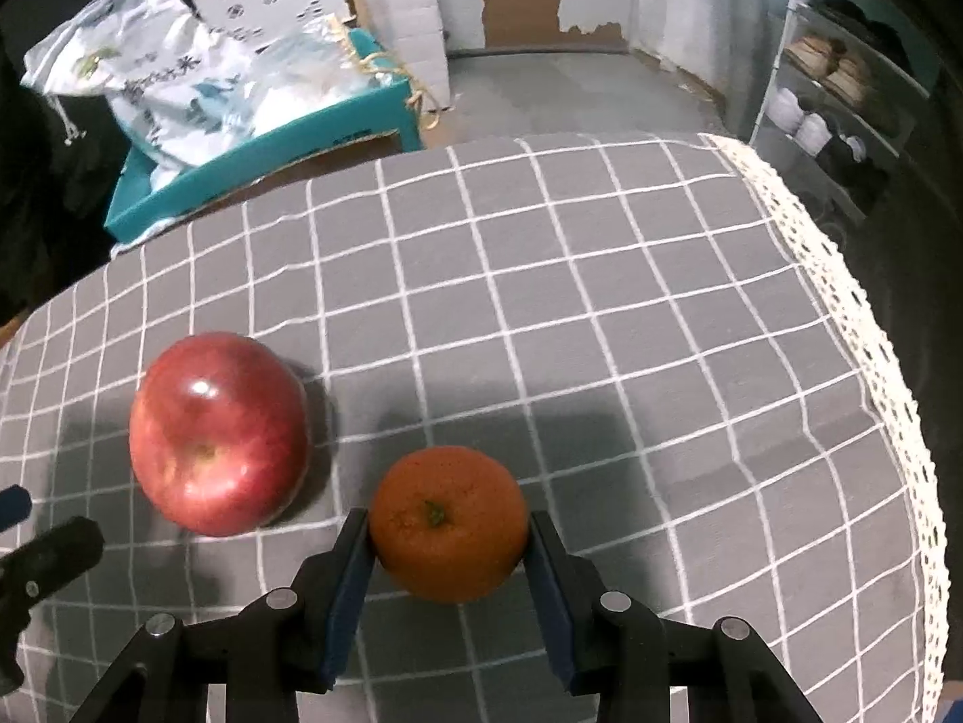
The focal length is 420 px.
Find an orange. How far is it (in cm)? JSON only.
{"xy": [449, 515], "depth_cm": 9.6}
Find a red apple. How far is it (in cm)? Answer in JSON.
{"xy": [219, 427], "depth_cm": 11.8}
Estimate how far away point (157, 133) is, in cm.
30.5
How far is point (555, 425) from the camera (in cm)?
16.1
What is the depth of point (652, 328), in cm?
16.6
